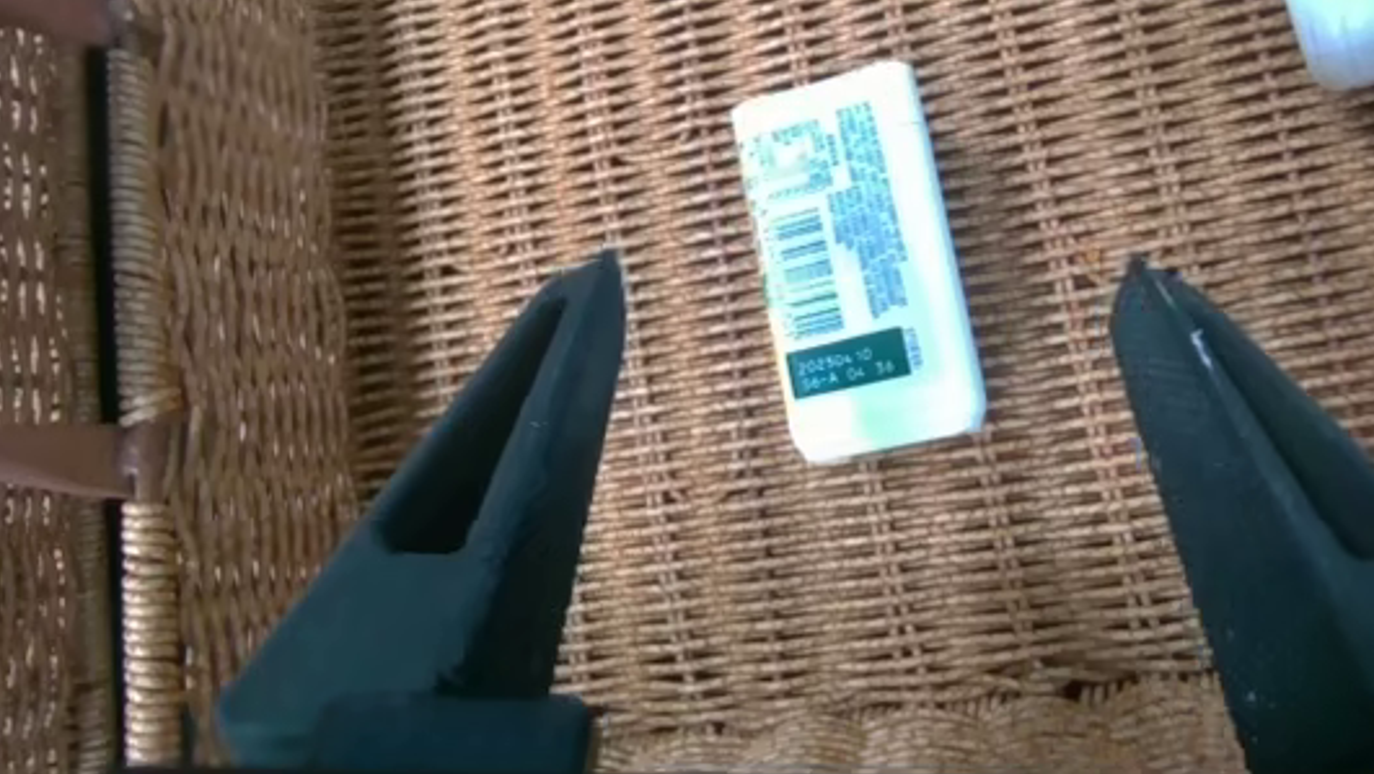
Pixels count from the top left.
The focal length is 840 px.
Question: Jaw opening for the small white carton?
[A] 0.063 metres
[B] 0.041 metres
[C] 0.097 metres
Answer: [B]

Question: how long the small white carton in real life
[A] 0.079 metres
[B] 0.282 metres
[C] 0.150 metres
Answer: [A]

Question: Find the distance between the small white carton and the camera.
[A] 0.668 metres
[B] 0.091 metres
[C] 0.177 metres
[D] 0.344 metres
Answer: [C]

